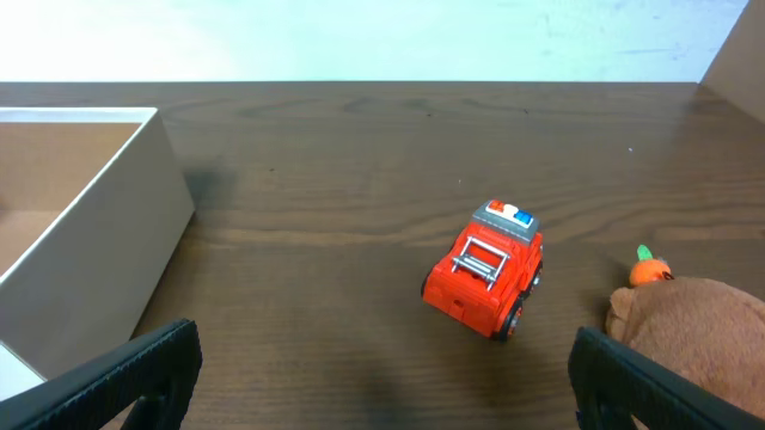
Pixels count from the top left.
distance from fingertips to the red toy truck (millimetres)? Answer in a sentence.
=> The red toy truck is 153 mm away.
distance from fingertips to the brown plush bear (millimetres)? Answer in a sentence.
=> The brown plush bear is 182 mm away.
